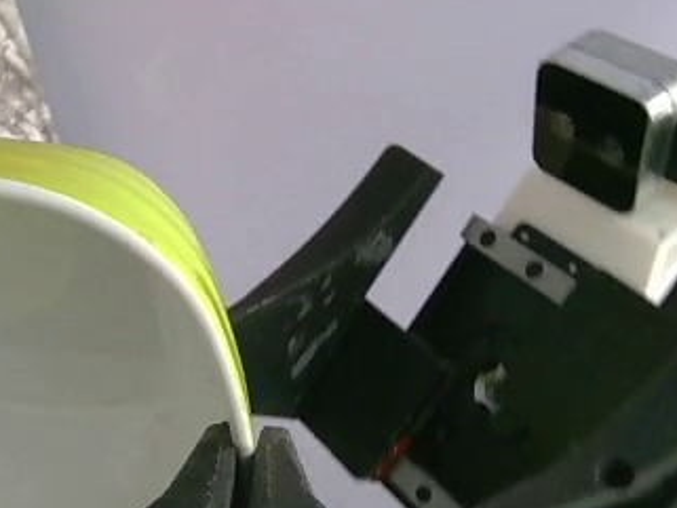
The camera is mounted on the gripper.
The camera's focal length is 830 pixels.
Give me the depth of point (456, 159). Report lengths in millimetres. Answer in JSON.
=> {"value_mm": 748}
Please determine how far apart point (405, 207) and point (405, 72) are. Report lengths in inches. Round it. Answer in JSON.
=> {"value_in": 19}
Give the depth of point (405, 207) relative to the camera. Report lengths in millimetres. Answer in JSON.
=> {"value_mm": 272}
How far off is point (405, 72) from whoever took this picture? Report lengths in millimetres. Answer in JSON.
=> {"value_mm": 742}
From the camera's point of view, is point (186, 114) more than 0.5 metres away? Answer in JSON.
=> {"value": true}
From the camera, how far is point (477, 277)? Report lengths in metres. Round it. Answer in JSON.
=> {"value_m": 0.28}
